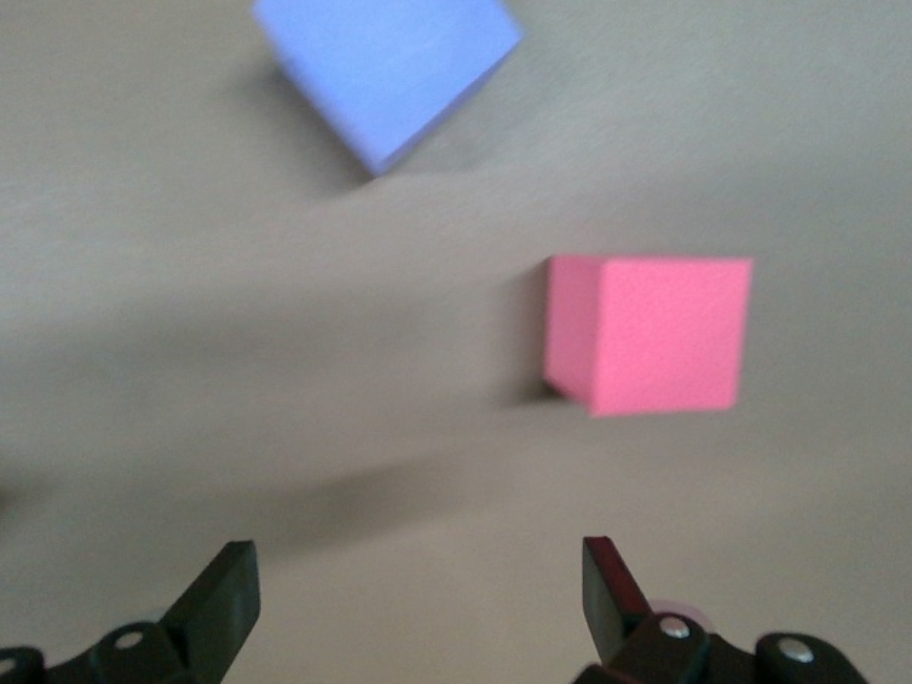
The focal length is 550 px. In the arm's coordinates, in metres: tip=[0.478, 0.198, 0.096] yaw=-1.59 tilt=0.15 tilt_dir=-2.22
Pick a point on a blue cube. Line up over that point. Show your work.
Blue cube: at (385, 67)
Where the gripper would land: (408, 425)
Offset right in the image ≈ -0.007 m
Offset up in the image ≈ 0.142 m
Image right, in the arm's axes = (cos(yaw), sin(yaw)) = (cos(-1.59), sin(-1.59)) = (-0.019, -1.000)
Image up, in the arm's axes = (-sin(yaw), cos(yaw)) = (1.000, -0.019)
Move = offset right * image right + offset up * image up = -0.007 * (-0.019, -1.000) + 0.142 * (1.000, -0.019) = (0.142, 0.004) m
Target = tip + move = (0.478, 0.198) + (0.142, 0.004) = (0.620, 0.202) m
Length of the move = sqrt(0.142^2 + 0.004^2) = 0.142 m
Lined up to begin with (within 0.02 m)? 0.142 >= 0.02, so no
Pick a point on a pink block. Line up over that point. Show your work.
Pink block: at (644, 328)
Where the gripper would land: (408, 425)
Offset right in the image ≈ 0.088 m
Offset up in the image ≈ 0.055 m
Image right, in the arm's axes = (cos(yaw), sin(yaw)) = (cos(-1.59), sin(-1.59)) = (-0.019, -1.000)
Image up, in the arm's axes = (-sin(yaw), cos(yaw)) = (1.000, -0.019)
Move = offset right * image right + offset up * image up = 0.088 * (-0.019, -1.000) + 0.055 * (1.000, -0.019) = (0.053, -0.089) m
Target = tip + move = (0.478, 0.198) + (0.053, -0.089) = (0.531, 0.109) m
Length of the move = sqrt(0.053^2 + (-0.089)^2) = 0.104 m
Lined up to begin with (within 0.02 m)? 0.104 >= 0.02, so no
